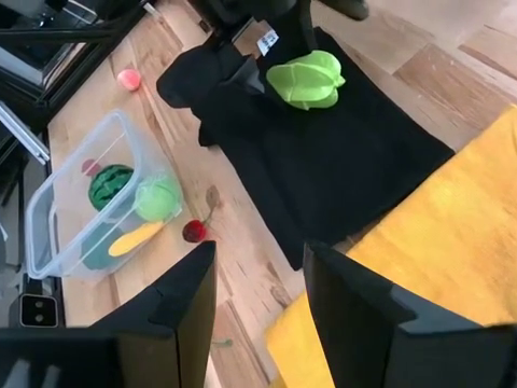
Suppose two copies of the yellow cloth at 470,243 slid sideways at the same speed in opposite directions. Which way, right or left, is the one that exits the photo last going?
Left
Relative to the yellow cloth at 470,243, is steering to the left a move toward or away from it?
Away from
